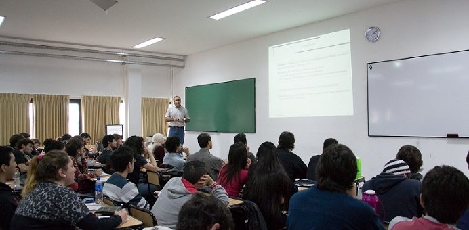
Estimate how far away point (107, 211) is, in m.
2.74
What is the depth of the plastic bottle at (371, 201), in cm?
267.2
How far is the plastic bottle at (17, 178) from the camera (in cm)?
432.4
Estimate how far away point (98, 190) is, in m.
3.46
